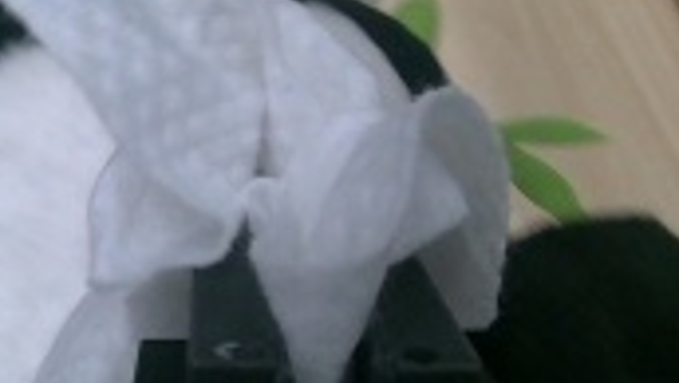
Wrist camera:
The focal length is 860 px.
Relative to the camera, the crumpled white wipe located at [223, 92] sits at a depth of 11.8 cm.
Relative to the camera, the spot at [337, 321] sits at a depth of 8.9 cm.
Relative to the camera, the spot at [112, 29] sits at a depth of 12.4 cm.
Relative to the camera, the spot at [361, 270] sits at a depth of 9.2 cm.
